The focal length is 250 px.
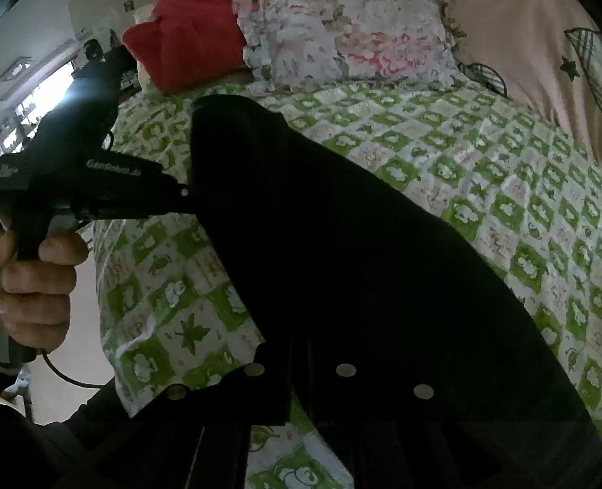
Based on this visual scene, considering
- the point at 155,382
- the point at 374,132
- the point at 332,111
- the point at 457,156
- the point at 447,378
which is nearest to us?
the point at 447,378

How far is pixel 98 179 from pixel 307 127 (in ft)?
0.91

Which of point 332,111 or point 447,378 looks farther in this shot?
point 332,111

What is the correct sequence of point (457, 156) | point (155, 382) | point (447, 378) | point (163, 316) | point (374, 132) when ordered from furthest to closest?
point (374, 132) > point (457, 156) > point (163, 316) > point (155, 382) > point (447, 378)

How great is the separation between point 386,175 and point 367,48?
0.30 meters

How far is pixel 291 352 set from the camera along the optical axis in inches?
3.65

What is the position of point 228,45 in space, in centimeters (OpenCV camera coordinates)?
(-13.5, -38.4, 35.5)

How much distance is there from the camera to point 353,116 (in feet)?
1.03

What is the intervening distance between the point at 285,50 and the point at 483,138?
35.8cm

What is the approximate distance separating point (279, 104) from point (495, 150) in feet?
1.07

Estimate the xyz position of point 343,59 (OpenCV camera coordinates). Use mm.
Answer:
(76, -327, 352)

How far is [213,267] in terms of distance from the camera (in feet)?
0.62

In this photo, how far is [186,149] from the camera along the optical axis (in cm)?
31.3

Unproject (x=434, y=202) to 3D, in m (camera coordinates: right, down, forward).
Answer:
(0.125, -0.040, 0.211)

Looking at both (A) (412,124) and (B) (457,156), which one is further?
(A) (412,124)

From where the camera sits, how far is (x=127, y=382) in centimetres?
13.6

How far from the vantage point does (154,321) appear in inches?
6.59

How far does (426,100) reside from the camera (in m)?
0.32

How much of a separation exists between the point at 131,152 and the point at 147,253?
25.3cm

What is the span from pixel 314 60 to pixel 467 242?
39.4 centimetres

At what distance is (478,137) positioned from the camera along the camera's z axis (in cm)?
25.3

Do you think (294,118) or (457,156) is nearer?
(457,156)

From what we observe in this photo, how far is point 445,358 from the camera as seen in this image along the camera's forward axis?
0.393 ft
